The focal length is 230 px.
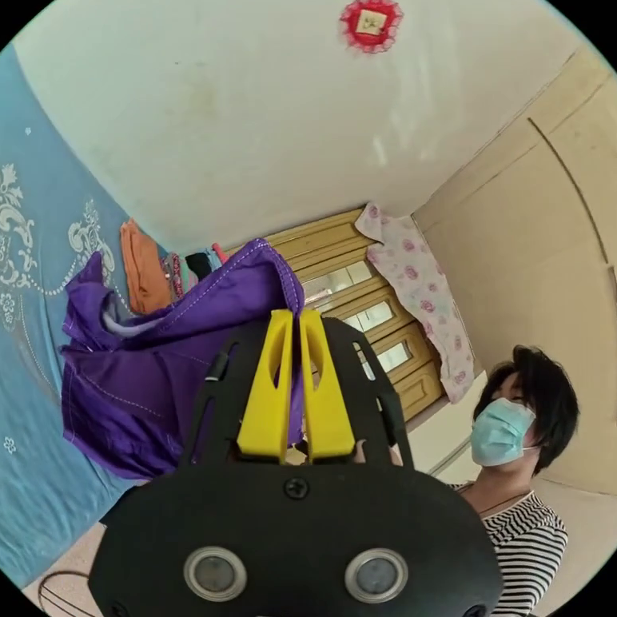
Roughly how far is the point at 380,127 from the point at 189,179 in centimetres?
128.8

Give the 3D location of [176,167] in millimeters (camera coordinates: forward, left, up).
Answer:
(901, 662, 733)

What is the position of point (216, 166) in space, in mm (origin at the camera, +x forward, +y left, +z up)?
(1047, 499, 795)

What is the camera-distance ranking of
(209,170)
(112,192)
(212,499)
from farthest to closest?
1. (209,170)
2. (112,192)
3. (212,499)

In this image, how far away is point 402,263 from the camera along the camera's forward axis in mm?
2250

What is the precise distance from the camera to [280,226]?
203.5cm

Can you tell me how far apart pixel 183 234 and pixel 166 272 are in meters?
0.33

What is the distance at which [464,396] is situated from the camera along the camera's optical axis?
2076 millimetres

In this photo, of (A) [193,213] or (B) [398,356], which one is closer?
(A) [193,213]

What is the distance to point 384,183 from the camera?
2.01 metres

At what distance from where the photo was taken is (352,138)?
127.5 centimetres

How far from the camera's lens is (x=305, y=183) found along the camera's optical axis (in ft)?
5.19

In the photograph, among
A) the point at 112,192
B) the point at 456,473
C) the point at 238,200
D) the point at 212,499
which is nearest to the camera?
the point at 212,499

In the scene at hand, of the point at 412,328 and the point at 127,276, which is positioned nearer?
the point at 127,276

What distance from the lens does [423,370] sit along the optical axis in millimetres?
2142

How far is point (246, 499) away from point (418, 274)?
255.6 cm

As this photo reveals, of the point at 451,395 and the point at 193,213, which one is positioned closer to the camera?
the point at 193,213

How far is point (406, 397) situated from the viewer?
204.1 centimetres

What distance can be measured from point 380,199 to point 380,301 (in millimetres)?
1178

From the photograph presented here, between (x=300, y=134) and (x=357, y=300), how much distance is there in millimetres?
1491

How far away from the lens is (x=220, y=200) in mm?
1325

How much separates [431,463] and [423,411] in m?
0.62

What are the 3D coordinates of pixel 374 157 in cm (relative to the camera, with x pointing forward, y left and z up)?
(155.2, -54.3, 121.9)
